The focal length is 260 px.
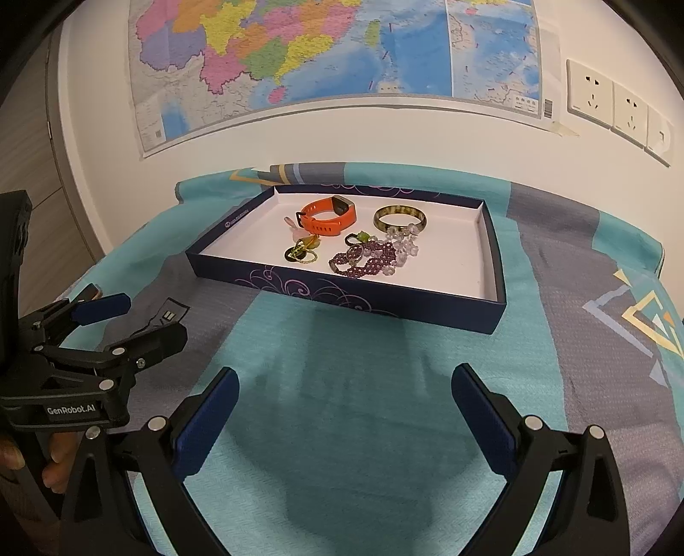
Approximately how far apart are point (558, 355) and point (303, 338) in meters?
0.195

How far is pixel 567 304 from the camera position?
17.6 centimetres

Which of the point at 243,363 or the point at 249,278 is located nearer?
the point at 243,363

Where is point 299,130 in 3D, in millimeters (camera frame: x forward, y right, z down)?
(370, -75, -277)

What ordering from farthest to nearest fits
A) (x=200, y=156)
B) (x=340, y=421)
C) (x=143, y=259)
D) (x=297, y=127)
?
(x=200, y=156)
(x=297, y=127)
(x=143, y=259)
(x=340, y=421)

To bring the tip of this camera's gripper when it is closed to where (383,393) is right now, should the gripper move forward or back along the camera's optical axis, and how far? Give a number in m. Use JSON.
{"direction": "forward", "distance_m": 0.019}

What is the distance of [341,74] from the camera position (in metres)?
0.285

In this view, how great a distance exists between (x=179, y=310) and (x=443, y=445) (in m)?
0.246

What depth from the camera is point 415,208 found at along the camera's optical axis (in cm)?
30.8

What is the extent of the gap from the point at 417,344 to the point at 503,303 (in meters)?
0.065

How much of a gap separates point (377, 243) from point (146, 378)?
0.796 ft

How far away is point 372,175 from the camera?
36.4 cm

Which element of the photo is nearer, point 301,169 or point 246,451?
point 246,451

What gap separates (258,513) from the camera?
0.096 meters

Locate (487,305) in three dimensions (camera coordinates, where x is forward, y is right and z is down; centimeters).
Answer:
(15.3, 9.4, 0.6)

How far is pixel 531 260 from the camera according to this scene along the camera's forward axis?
22.5 cm

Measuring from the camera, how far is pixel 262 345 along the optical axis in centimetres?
18.3

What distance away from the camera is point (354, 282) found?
181 millimetres

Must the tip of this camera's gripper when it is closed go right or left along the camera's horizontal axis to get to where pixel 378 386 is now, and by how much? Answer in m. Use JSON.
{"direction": "right", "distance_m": 0.020}

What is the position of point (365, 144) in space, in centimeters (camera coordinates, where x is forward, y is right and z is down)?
(35.4, 3.3, -23.3)

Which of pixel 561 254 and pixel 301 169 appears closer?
pixel 561 254

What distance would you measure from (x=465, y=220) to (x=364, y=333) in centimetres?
21.1

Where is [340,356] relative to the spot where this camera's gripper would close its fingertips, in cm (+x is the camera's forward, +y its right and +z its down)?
(4.2, -0.3, 0.4)

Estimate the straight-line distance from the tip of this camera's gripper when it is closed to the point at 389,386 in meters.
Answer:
0.039

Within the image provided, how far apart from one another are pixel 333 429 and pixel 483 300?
12.2 centimetres

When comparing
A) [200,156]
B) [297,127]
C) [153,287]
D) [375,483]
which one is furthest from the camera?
[200,156]

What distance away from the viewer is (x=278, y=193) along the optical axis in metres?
0.366
